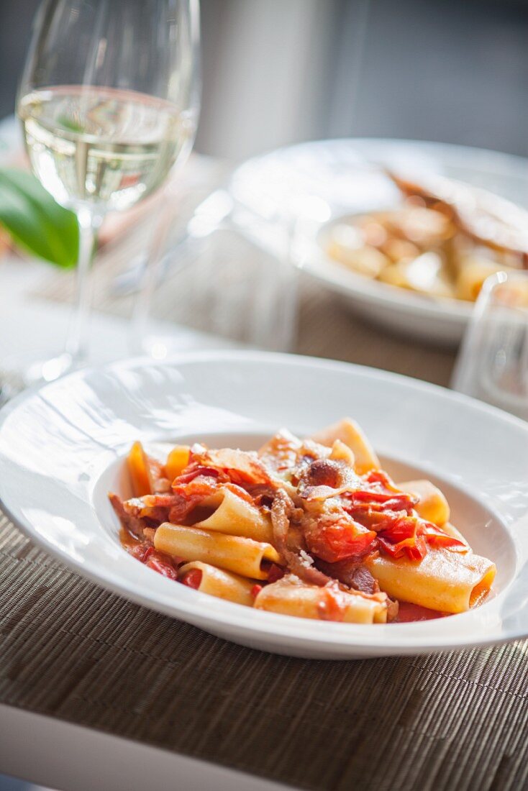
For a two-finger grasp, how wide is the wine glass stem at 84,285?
Best guess: 0.3in.
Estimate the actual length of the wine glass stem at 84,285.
It comes to about 3.4in.
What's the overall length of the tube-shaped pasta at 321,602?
around 2.1in
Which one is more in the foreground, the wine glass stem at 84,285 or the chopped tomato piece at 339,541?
The chopped tomato piece is in front.
